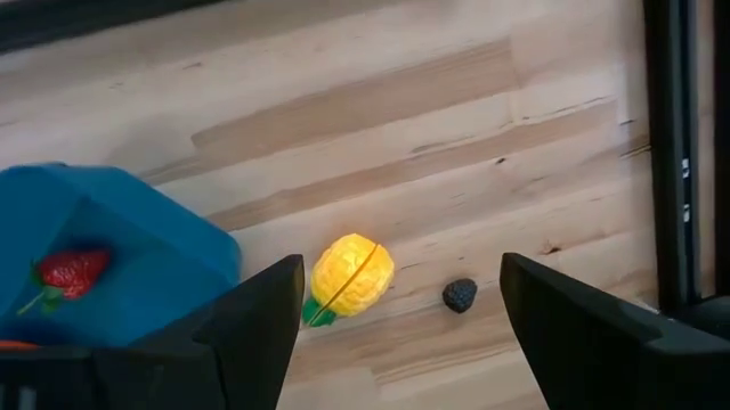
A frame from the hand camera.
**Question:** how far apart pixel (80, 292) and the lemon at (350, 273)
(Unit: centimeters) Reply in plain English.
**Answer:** My estimate is 17.0 cm.

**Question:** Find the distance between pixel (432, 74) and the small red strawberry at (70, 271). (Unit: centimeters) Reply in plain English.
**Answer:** It comes to 26.3 cm.

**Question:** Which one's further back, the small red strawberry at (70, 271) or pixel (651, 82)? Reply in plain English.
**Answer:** Pixel (651, 82) is further away.

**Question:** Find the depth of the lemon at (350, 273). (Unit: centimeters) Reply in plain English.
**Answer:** The depth is 23.2 cm.

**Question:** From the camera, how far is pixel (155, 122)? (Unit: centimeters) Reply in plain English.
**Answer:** Pixel (155, 122) sits about 23.7 cm away.

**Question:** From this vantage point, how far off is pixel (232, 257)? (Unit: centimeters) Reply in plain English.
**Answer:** 23.3 cm from the camera.

